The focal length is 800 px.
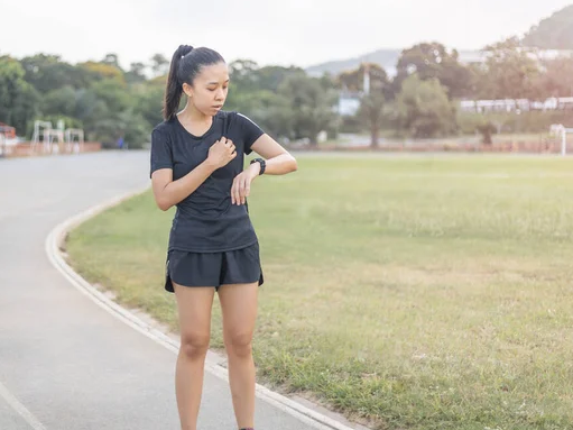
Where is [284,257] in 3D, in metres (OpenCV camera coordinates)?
(-0.03, 0.61, 11.42)

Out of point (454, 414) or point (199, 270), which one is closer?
point (199, 270)

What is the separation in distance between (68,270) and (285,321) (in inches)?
161

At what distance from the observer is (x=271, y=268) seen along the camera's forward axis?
10.4 m

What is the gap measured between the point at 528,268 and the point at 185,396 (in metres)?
7.05

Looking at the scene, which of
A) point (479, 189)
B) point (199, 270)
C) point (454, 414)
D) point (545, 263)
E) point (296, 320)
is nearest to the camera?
point (199, 270)

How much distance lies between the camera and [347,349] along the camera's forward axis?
6058 millimetres

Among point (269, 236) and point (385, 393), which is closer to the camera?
point (385, 393)

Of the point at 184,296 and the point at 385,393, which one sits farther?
the point at 385,393

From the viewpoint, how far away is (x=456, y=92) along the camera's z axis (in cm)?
1719

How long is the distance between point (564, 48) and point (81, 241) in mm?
7958

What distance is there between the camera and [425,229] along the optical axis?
1455 centimetres

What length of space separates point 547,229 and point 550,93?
2779 mm

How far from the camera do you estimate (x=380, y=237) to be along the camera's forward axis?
13.7 metres

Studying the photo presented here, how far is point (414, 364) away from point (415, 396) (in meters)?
0.80

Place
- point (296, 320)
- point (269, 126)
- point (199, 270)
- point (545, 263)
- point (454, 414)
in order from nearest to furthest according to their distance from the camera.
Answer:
point (199, 270) < point (454, 414) < point (296, 320) < point (545, 263) < point (269, 126)

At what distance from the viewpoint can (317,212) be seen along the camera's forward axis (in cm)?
1821

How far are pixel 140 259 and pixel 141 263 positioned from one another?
1.03ft

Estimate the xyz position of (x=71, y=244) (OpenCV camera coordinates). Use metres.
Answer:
(-3.44, 0.47, 12.81)

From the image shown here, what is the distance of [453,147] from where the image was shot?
2644 cm

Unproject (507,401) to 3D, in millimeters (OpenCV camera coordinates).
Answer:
(1301, 1096, 4743)

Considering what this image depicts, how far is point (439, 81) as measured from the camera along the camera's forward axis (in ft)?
71.4

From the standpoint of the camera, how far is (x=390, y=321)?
23.3 feet
